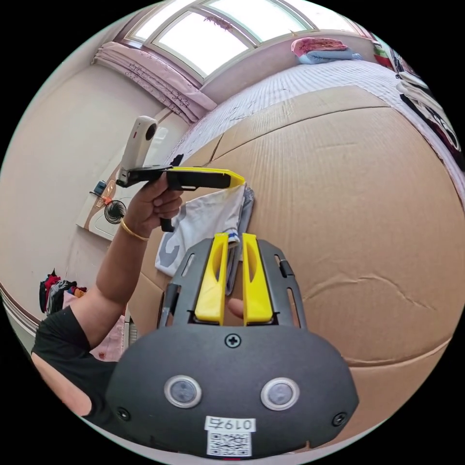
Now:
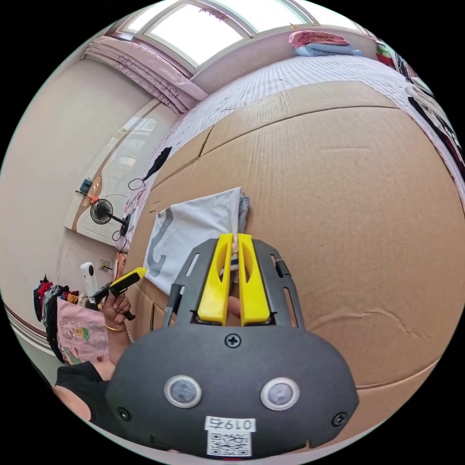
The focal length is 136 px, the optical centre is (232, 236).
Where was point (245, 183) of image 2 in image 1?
[251, 179]
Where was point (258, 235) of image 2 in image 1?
[261, 220]
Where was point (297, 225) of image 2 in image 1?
[293, 209]
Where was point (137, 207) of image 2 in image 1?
hidden
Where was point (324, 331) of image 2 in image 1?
[322, 297]
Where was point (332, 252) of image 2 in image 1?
[324, 227]
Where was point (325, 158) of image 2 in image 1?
[318, 155]
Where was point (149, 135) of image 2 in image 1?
[161, 144]
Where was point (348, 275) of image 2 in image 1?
[340, 245]
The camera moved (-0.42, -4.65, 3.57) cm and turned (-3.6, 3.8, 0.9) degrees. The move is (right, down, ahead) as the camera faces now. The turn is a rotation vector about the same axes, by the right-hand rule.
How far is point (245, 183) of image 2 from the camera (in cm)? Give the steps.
Match in image 1: (251, 179)
Lens distortion: small
Without the rotation = (251, 179) rotated by (3.6, -3.8, -0.9) degrees = (241, 169)
Parallax in y = 169 - 183 = -14 px
Pixels from centre = 169 - 236 = -67 px
Depth = (focal length * move down - pixels from centre * move ahead) / parallax = (136 * (-4.65) - (-67) * 3.57) / (-14) = (-632.4 - (-239.19)) / (-14) = -393.21 / (-14) = 28.1 cm
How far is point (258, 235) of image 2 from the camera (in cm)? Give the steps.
Match in image 1: (261, 220)
Lens distortion: small
Without the rotation = (261, 220) rotated by (3.6, -3.8, -0.9) degrees = (252, 211)
Parallax in y = 211 - 235 = -24 px
Pixels from centre = 211 - 236 = -25 px
Depth = (focal length * move down - pixels from centre * move ahead) / parallax = (136 * (-4.65) - (-25) * 3.57) / (-24) = (-632.4 - (-89.25)) / (-24) = -543.15 / (-24) = 22.6 cm
